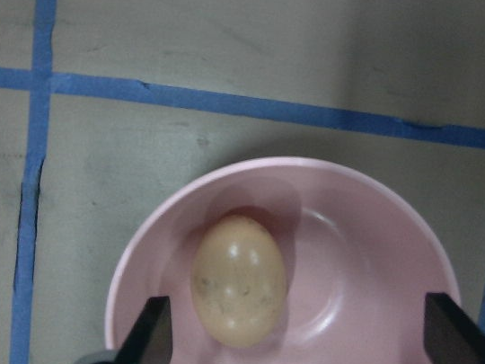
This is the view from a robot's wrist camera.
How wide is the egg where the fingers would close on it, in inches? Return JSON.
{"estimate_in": 1.6}

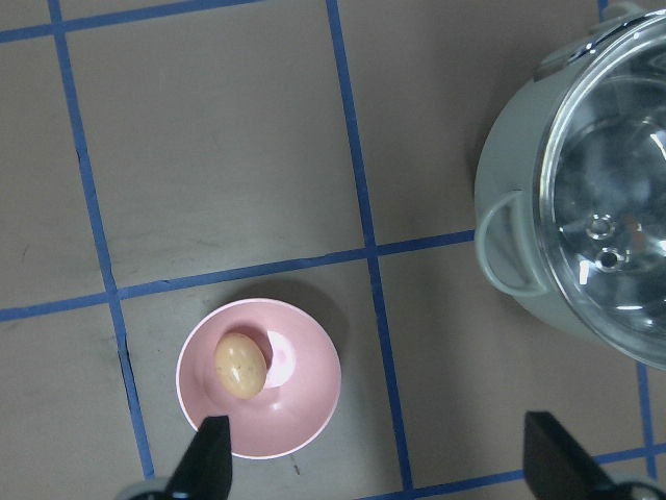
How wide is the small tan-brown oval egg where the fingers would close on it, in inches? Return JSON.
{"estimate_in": 1.7}

